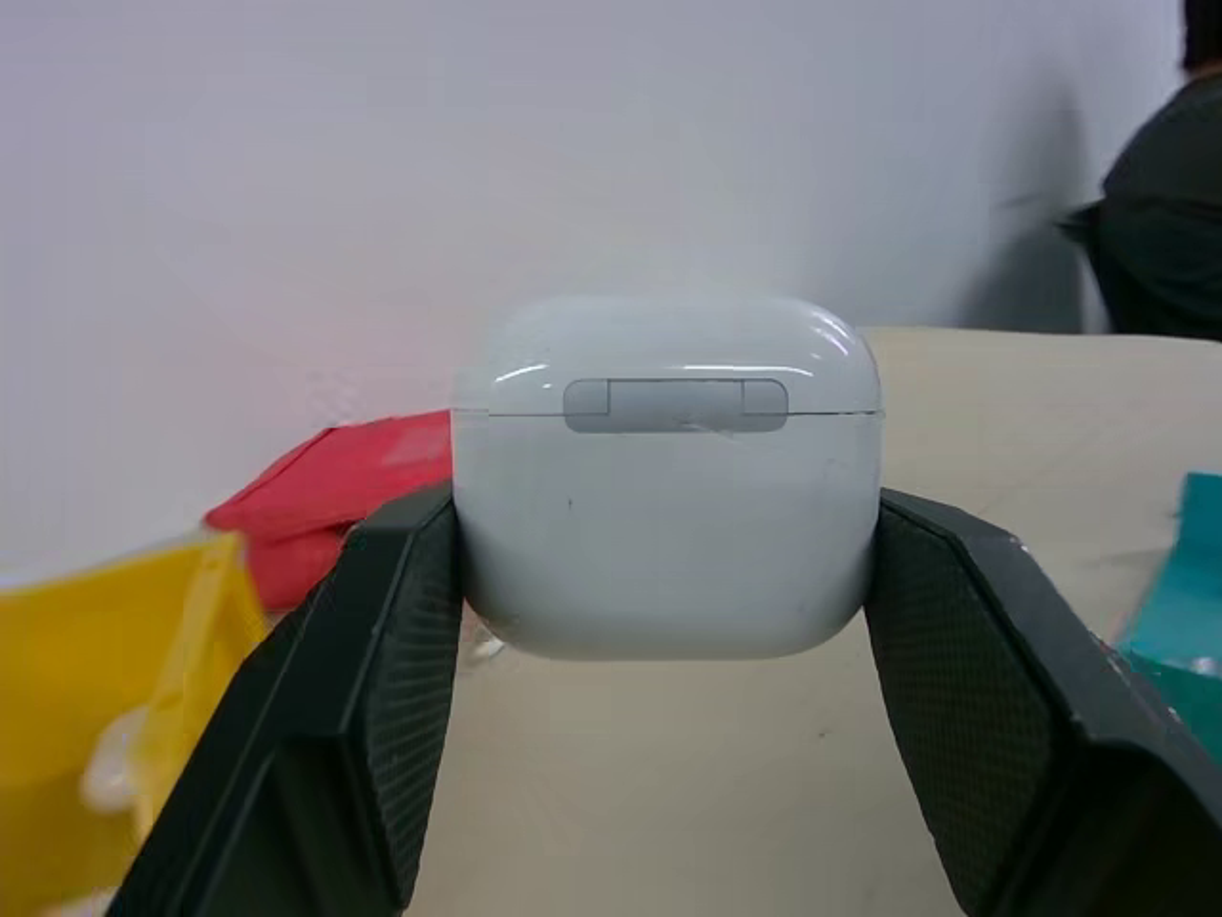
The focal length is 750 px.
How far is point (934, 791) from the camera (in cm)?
7.5
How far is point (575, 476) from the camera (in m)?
0.086
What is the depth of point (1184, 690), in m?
0.194
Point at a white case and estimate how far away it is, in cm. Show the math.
Location: (669, 457)
Endpoints: (455, 478), (879, 478)
Size in the image = 879 − 455 = 424 px
True size ≈ 5.0 cm
Depth = focal length × true size ÷ size in the image = 750 × 5.0 ÷ 424 = 8.8 cm
